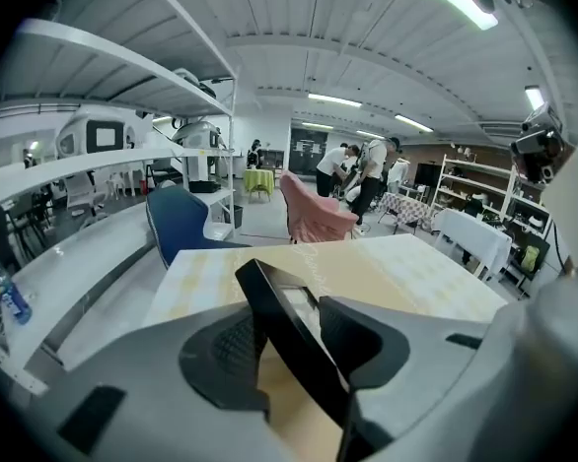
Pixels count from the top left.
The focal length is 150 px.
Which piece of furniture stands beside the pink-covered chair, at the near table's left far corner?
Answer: A blue chair
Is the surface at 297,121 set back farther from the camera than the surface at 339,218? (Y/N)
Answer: Y
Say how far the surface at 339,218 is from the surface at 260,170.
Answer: 2.30 metres
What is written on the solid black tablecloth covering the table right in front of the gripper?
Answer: The cloth on that table isn't solid black; it is a pale yellow and white checked one.
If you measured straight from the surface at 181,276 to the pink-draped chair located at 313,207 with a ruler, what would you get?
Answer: 1.02 metres
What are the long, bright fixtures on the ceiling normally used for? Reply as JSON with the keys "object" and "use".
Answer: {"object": "ceiling lights", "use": "lighting the room"}
